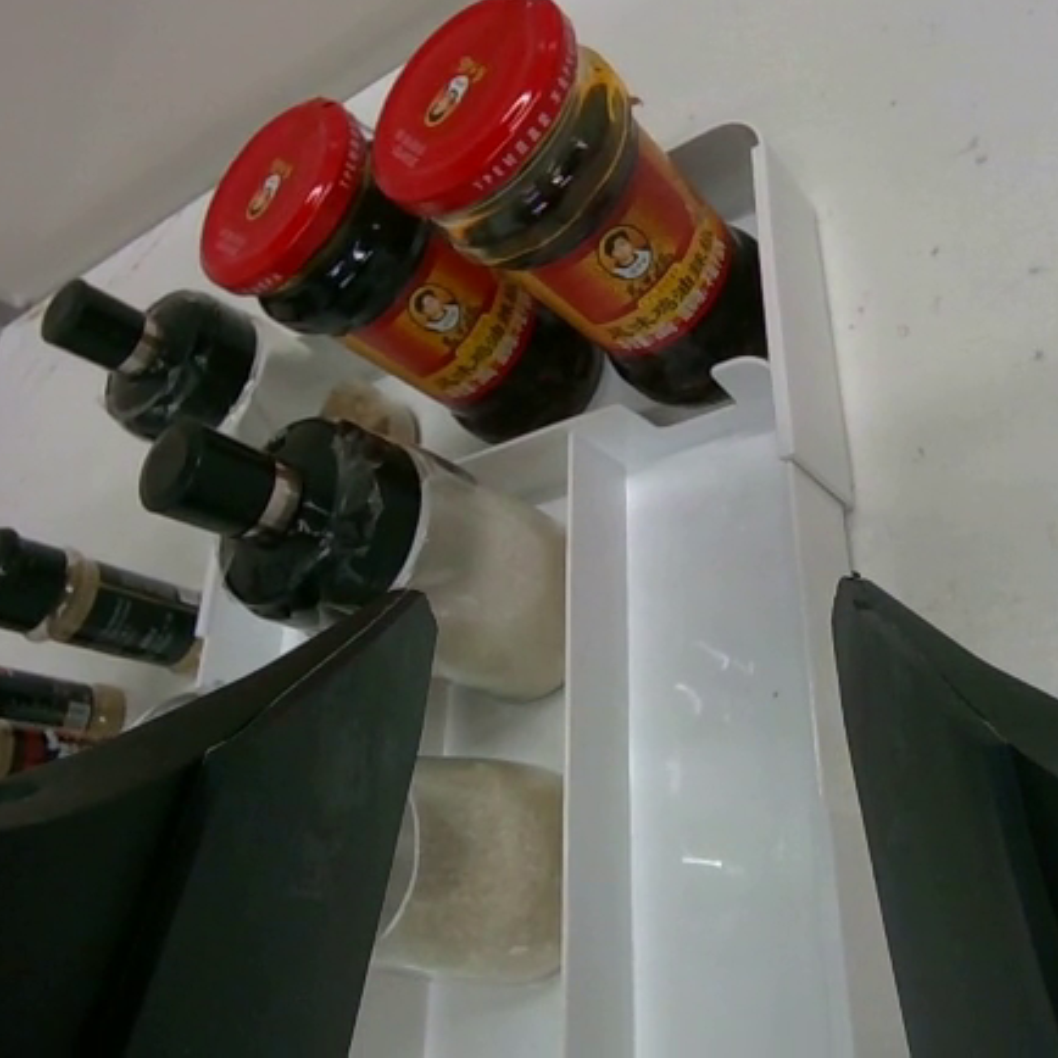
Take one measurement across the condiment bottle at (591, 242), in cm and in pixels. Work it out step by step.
True size ≈ 13.9 cm
Edges: (424, 41), (720, 398)
Size in the image = √((720 − 424)² + (398 − 41)²) = 464 px
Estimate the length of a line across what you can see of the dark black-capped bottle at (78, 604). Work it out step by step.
True size ≈ 3.5 cm
Edges: (70, 641), (89, 558)
Size in the image = √((89 − 70)² + (641 − 558)²) = 85 px
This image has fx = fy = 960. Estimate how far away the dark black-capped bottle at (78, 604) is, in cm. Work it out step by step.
Distance from the camera = focal length × true size / size in the image = 960 × 3.5 / 85 = 39.5 cm
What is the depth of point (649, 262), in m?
0.276
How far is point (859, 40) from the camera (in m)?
0.369
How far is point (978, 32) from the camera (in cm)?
33.8
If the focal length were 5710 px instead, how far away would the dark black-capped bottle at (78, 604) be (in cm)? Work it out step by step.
Distance from the camera = focal length × true size / size in the image = 5710 × 3.5 / 85 = 235.1 cm
